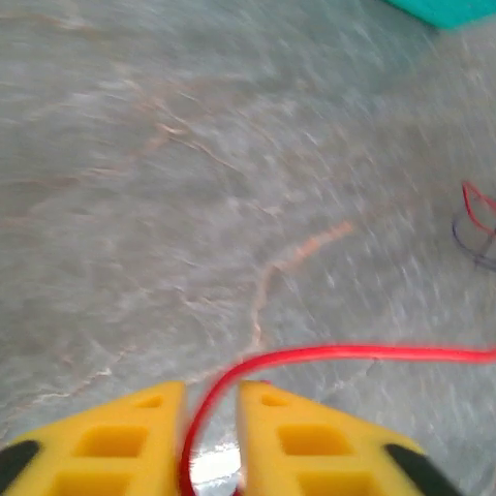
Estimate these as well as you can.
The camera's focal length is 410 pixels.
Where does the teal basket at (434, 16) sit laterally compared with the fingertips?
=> Right by 174 mm
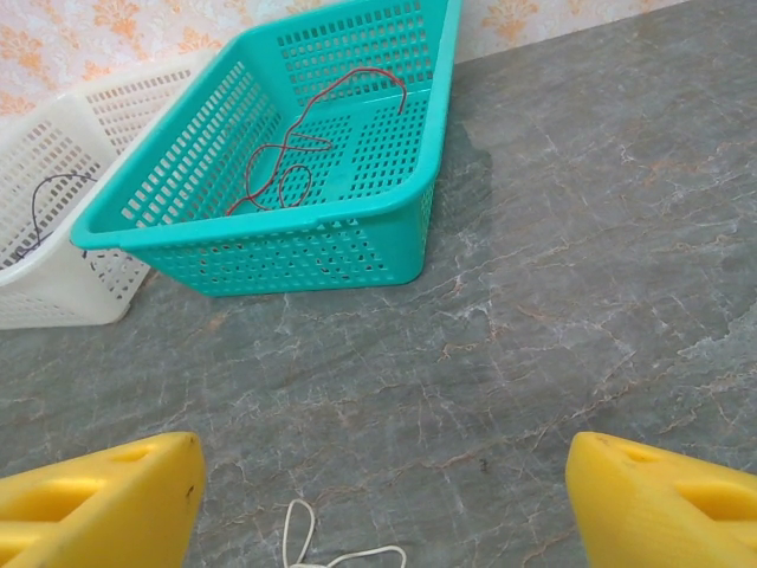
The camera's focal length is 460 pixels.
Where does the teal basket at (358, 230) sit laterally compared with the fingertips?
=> Left by 14 mm
